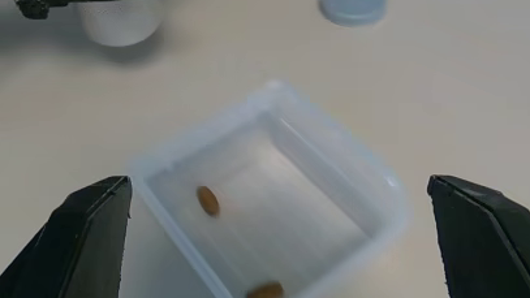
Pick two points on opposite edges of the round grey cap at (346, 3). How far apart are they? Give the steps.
Actual size ≈ 5.1 cm
Endpoints: (318, 3), (386, 3)
Apparent size = 386 − 318 = 68 px
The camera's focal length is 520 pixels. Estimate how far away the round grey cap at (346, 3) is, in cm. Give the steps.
Distance from the camera = focal length × actual size / apparent size = 520 × 5.1 / 68 = 39.0 cm
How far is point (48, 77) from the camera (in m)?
0.376
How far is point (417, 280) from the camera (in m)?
0.249
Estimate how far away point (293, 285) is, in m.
0.254
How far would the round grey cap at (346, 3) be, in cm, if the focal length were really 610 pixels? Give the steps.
Distance from the camera = focal length × actual size / apparent size = 610 × 5.1 / 68 = 45.8 cm
